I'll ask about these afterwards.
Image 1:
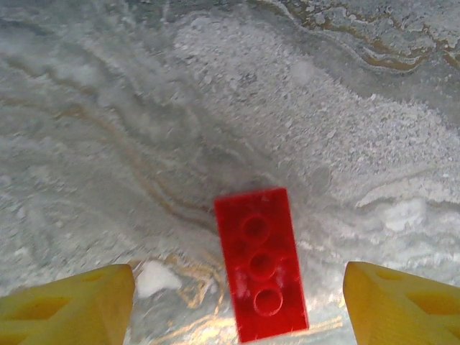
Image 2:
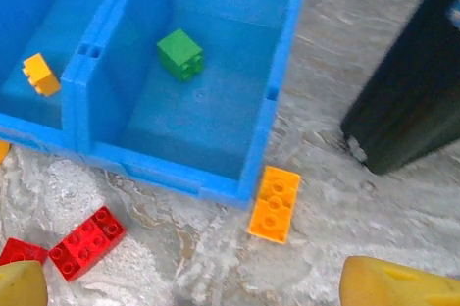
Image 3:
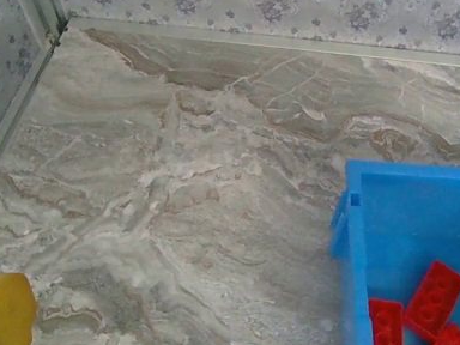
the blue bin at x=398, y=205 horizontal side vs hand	Right
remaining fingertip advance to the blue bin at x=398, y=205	276 mm
